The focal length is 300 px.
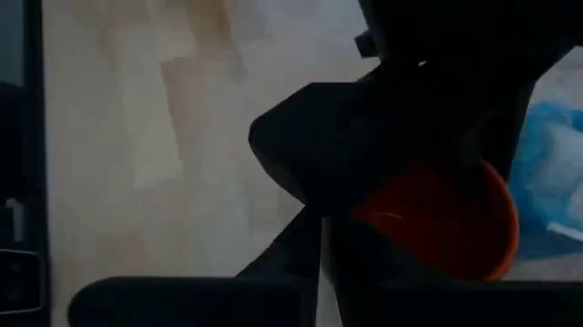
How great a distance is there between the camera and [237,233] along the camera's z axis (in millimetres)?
251

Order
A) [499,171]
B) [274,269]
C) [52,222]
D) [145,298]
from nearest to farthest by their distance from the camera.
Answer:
[145,298] → [274,269] → [499,171] → [52,222]

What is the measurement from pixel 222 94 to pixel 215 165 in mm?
83

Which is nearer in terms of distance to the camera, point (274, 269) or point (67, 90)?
point (274, 269)

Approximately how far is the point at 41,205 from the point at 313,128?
28.5 cm

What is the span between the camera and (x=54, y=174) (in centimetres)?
27.8

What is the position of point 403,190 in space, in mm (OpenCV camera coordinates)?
(60, 15, 160)

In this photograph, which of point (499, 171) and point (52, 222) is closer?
point (499, 171)

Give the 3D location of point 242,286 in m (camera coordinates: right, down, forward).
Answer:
(-0.006, 0.014, 0.034)

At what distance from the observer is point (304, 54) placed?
0.336 meters

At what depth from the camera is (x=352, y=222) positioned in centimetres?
8.7

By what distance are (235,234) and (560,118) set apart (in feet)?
0.903

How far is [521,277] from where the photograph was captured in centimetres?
23.2

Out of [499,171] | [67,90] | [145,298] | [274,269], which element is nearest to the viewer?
[145,298]

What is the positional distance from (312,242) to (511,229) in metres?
0.112

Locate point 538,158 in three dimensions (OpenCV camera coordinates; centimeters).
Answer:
(18.5, -0.4, 22.0)

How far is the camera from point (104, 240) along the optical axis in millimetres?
251

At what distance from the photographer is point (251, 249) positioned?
246 millimetres

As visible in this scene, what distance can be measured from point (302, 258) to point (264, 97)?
0.865 ft

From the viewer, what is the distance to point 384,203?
0.162 metres

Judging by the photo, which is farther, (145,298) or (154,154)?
(154,154)

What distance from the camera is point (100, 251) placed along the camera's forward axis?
0.247 m

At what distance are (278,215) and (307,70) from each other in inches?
6.49
